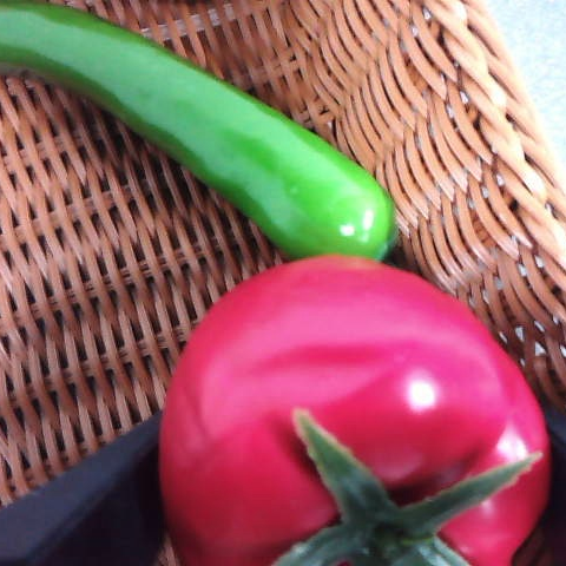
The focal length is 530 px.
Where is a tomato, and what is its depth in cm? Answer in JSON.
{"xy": [353, 407], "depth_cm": 7.6}
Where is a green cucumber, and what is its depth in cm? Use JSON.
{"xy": [193, 130], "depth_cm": 13.6}
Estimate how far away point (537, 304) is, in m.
0.121
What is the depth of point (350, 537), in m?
0.075
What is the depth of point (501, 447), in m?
0.083
